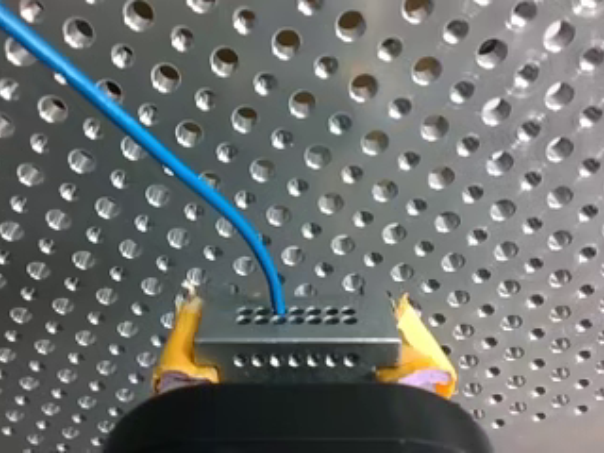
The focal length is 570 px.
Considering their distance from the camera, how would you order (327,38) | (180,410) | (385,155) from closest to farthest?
(180,410) → (327,38) → (385,155)

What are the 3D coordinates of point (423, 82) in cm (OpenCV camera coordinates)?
(3.9, -4.6, 18.6)

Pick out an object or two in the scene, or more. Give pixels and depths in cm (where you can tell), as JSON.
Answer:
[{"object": "blue cable", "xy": [140, 136]}, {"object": "grey connector", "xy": [297, 350], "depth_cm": 11.3}]

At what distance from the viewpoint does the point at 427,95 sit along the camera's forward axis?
7.39 inches

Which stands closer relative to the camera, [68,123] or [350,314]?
[350,314]

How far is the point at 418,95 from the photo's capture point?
0.188 meters

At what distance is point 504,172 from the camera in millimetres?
205

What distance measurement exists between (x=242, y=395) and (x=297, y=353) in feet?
0.110

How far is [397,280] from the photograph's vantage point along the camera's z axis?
0.764 ft

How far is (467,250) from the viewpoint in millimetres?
224

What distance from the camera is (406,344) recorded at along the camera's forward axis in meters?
0.119

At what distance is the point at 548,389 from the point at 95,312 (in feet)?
0.697

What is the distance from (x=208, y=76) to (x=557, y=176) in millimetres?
127

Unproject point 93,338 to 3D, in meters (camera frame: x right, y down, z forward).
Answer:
(-0.093, 0.050, 0.251)

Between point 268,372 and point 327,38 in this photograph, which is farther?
point 327,38

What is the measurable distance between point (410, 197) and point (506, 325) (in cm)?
8.4

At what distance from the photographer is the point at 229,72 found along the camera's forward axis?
0.600ft

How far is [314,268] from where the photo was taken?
22.8 centimetres
